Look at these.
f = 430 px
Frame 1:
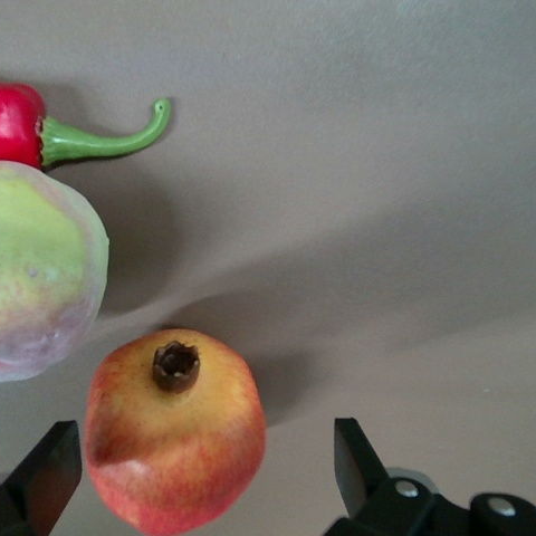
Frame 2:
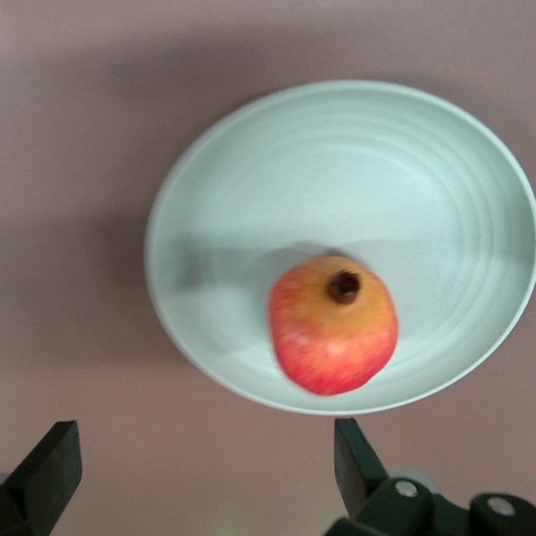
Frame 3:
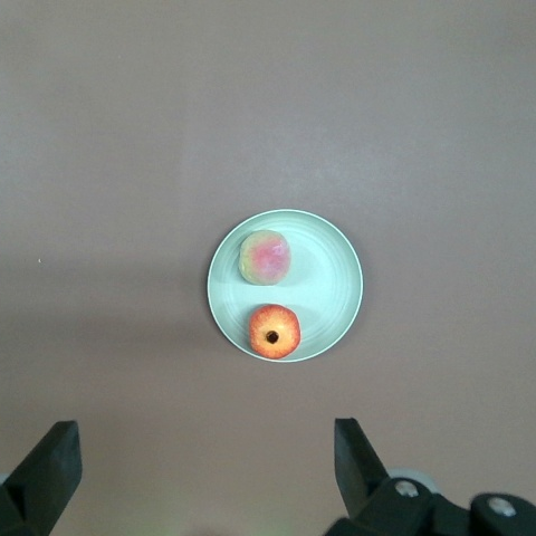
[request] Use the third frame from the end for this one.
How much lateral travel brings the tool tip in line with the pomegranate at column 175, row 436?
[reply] left by 0.9 centimeters
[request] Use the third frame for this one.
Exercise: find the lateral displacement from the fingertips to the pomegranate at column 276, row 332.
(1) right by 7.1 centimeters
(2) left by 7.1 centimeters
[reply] 1
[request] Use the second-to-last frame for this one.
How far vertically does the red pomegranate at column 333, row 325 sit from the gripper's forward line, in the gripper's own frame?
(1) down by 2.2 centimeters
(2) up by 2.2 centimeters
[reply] 2
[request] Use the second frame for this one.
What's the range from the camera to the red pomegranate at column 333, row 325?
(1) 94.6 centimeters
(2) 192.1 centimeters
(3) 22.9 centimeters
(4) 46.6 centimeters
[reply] 3
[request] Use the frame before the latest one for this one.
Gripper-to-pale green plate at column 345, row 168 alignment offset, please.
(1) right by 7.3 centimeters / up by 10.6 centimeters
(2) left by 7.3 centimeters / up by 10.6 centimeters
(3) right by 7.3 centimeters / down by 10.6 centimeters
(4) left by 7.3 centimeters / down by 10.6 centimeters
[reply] 1
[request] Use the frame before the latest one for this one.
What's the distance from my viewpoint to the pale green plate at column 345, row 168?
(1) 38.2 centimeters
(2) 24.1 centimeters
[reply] 2
